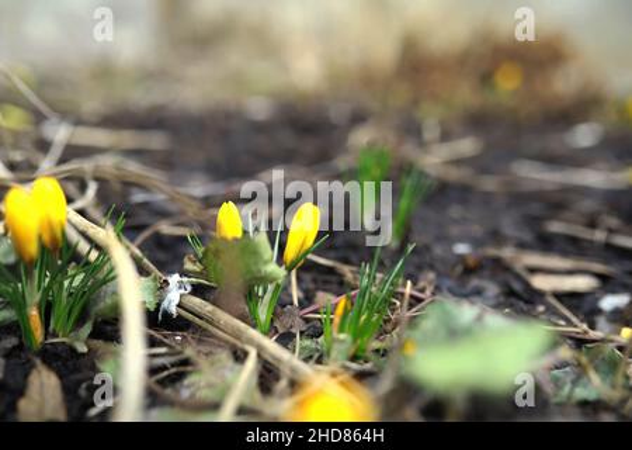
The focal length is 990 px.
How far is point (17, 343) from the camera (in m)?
0.535
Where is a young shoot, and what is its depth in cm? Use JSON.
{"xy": [361, 311], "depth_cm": 51.8}
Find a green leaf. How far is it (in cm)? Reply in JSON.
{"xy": [471, 349], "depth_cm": 42.5}
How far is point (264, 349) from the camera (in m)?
0.515
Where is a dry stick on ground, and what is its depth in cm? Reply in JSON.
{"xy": [212, 317], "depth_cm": 54.6}
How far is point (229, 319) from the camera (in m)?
0.539
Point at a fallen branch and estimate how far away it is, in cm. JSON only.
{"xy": [129, 333], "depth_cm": 44.1}
